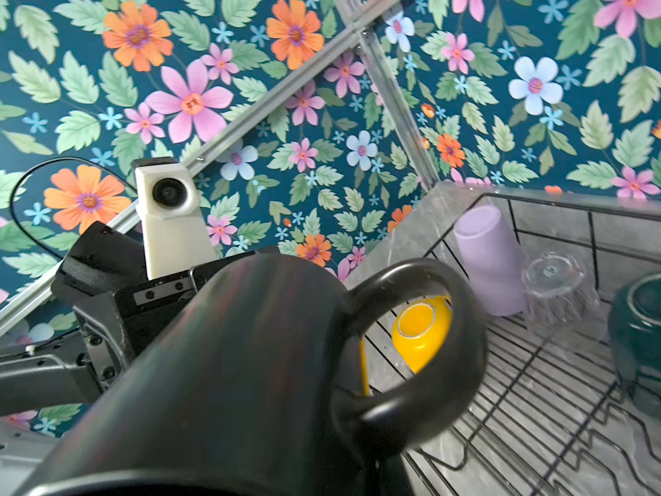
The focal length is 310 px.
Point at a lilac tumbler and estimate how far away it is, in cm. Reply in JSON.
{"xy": [485, 237], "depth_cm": 37.5}
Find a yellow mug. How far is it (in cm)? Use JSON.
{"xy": [414, 344], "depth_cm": 37.0}
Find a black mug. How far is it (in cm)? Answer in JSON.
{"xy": [234, 451], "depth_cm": 5.3}
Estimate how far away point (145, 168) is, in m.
0.214
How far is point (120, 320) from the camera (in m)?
0.179
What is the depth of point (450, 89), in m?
0.637
